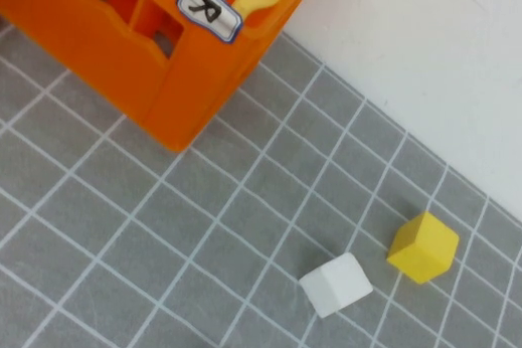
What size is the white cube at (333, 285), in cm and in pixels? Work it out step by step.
Real size: about 4.2 cm
Edges: (310, 299), (362, 270)
Apparent size = sqrt((362 - 310)^2 + (299 - 270)^2) = 60 px
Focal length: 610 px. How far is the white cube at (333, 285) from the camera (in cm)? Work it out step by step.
Distance from the camera = focal length * real size / apparent size = 610 * 4.2 / 60 = 42.7 cm
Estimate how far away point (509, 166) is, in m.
0.552
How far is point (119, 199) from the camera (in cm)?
40.6
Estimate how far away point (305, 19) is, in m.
0.534
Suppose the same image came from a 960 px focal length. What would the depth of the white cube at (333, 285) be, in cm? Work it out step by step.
Distance from the camera = focal length * real size / apparent size = 960 * 4.2 / 60 = 67.2 cm
